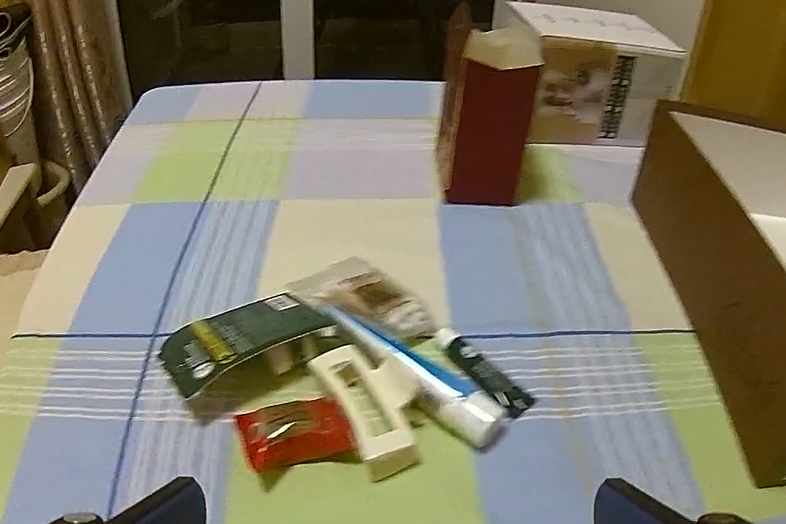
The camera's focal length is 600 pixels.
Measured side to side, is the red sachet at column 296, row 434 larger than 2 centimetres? Yes
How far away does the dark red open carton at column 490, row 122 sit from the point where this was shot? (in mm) ~481 millimetres
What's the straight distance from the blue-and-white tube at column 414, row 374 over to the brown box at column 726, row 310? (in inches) ~9.3 inches
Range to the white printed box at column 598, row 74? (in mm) ~580 millimetres
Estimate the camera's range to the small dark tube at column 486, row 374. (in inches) ~15.7 inches
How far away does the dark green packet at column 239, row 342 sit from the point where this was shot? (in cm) ~37.7 centimetres
